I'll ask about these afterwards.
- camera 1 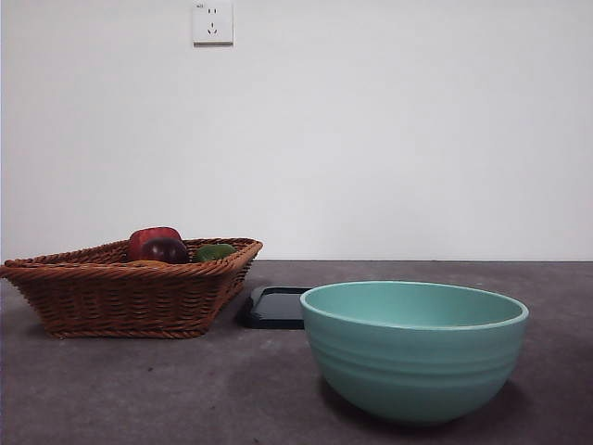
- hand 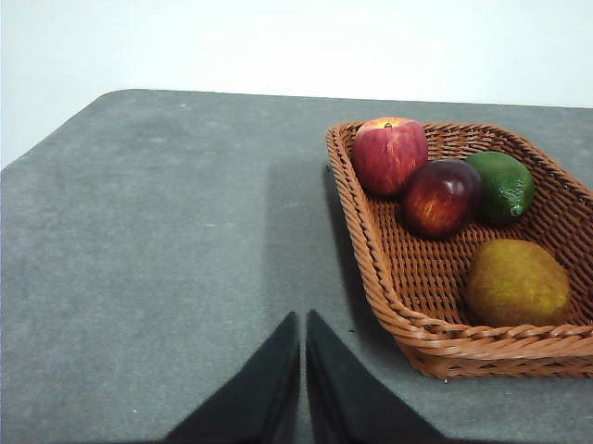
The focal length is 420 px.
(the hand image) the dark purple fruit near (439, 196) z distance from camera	12.6 inches.
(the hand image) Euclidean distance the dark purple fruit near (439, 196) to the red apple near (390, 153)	2.6 inches.
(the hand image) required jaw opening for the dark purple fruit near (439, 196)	2.3 inches.
